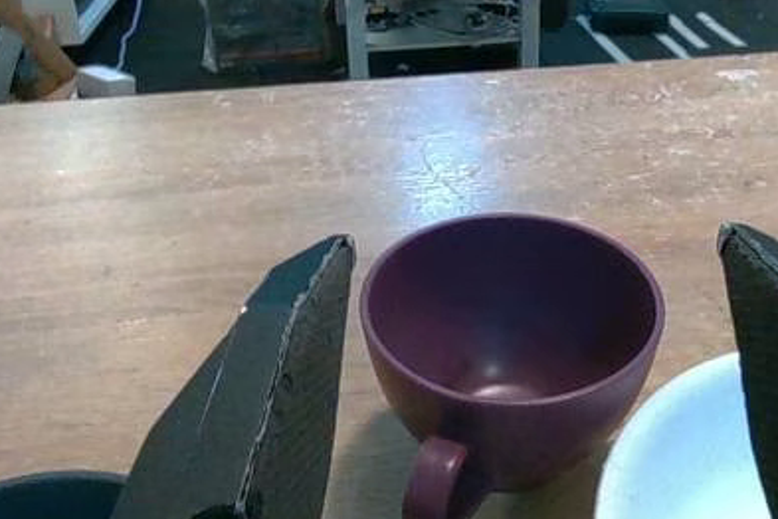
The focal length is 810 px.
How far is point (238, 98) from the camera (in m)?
0.577
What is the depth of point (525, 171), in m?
0.476
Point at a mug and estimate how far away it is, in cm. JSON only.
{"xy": [509, 343], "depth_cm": 30.9}
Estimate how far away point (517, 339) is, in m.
0.309
